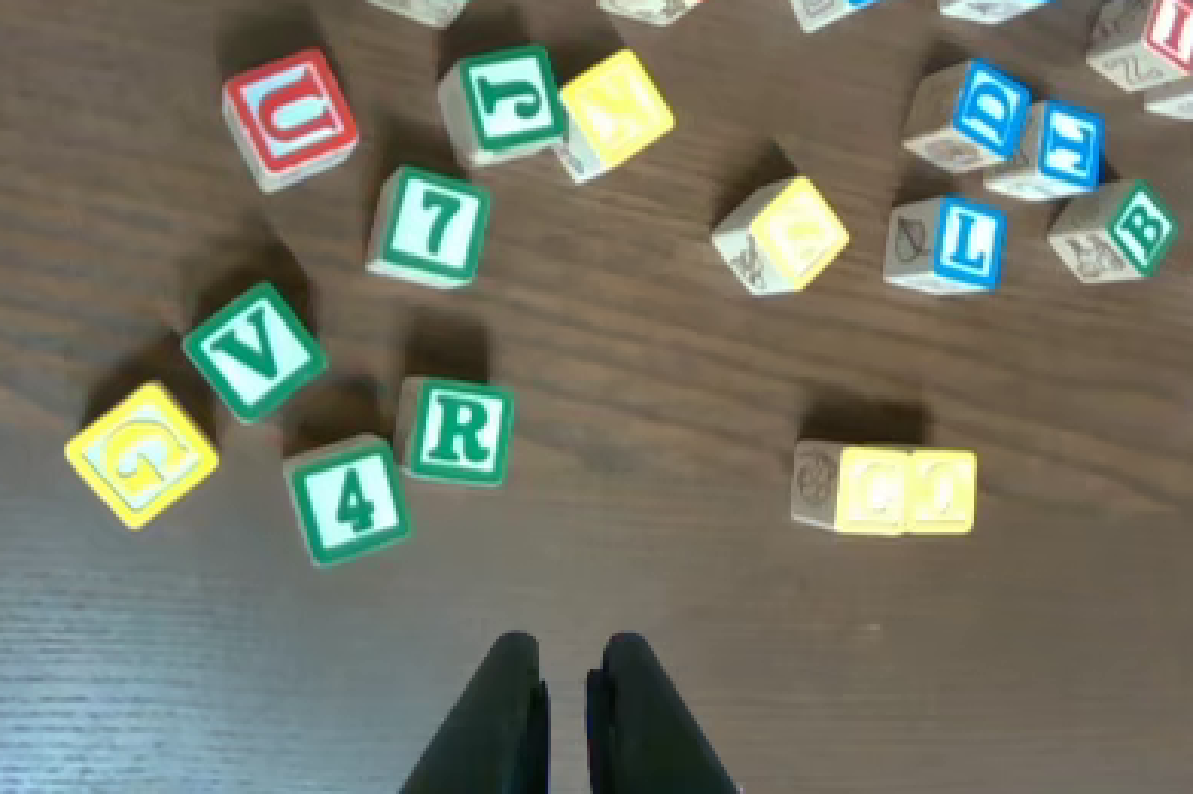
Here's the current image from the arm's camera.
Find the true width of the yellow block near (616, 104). 1.1 inches
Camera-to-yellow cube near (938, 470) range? 14.2 inches
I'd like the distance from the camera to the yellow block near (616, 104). 12.6 inches
